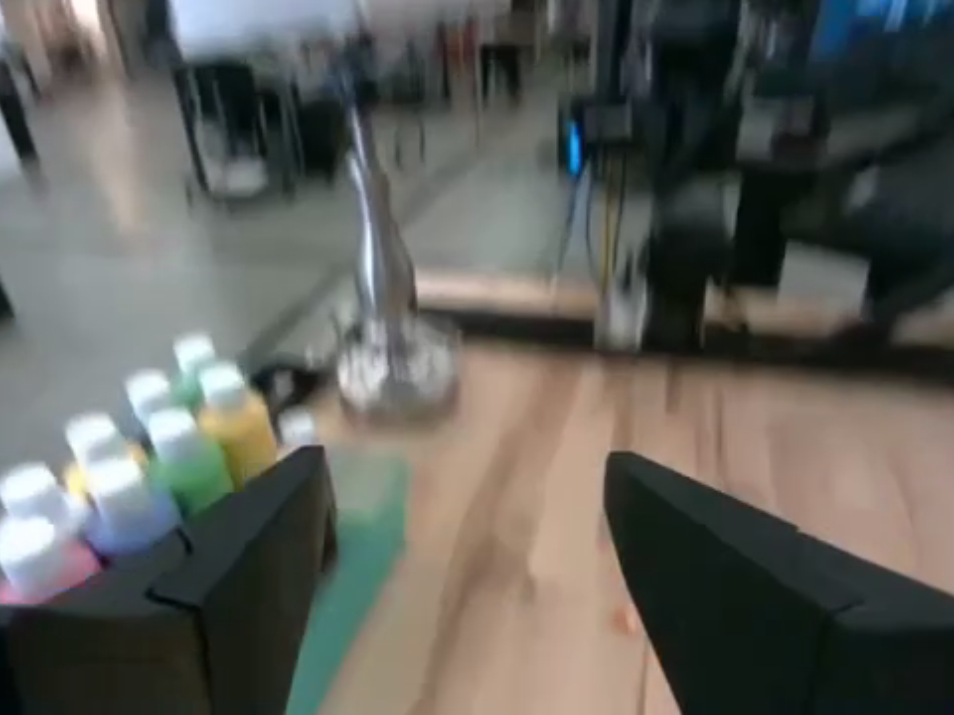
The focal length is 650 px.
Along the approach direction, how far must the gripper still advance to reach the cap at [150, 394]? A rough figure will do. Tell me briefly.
0.30 metres from the fingertips.
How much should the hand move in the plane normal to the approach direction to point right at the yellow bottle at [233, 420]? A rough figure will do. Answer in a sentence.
It's 0.13 metres to the left and 0.13 metres down in the gripper's frame.
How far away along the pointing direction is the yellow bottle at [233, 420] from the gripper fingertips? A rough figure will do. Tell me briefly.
0.30 metres or so.
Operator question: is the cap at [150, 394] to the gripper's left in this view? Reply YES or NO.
YES.
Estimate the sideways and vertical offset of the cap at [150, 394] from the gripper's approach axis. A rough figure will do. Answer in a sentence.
The gripper should go 0.18 metres to the left and 0.11 metres down.
